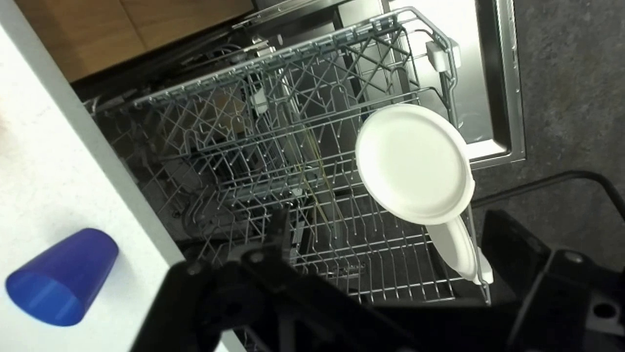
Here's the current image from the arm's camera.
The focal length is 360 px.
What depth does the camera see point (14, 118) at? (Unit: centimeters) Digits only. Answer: 35.9
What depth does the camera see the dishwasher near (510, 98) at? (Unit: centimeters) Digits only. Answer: 88.9
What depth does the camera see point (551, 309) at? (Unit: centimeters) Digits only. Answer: 8.4
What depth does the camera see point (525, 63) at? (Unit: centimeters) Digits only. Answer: 106.5
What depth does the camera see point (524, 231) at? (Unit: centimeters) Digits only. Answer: 13.2
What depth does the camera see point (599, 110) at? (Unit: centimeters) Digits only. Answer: 109.7
